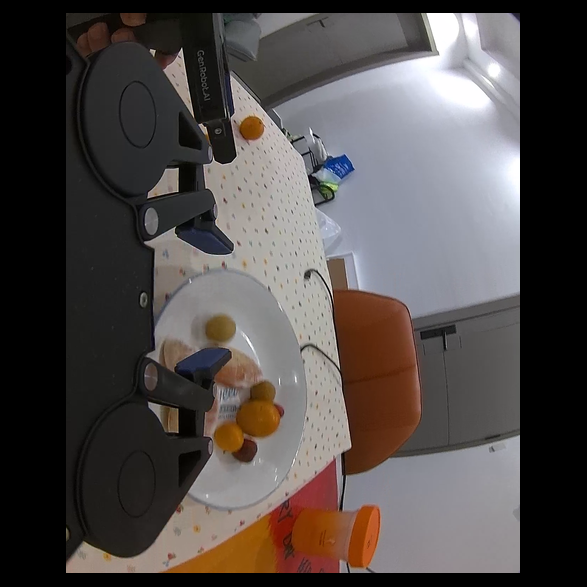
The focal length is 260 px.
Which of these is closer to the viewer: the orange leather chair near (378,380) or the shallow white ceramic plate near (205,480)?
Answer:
shallow white ceramic plate
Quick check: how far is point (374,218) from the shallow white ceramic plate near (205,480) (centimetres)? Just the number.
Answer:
187.6
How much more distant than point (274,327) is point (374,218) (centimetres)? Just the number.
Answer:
149.7
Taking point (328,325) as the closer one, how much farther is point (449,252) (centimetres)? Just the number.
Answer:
98.8
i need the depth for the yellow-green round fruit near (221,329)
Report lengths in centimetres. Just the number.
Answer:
21.5
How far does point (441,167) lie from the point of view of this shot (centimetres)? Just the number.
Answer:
158.8
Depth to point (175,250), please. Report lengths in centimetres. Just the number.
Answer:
21.5
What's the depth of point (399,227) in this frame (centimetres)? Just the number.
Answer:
167.8
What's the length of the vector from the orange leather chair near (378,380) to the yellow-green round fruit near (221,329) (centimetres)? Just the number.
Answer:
53.7
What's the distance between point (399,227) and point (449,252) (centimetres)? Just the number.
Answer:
38.4
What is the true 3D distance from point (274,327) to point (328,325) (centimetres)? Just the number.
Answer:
24.0
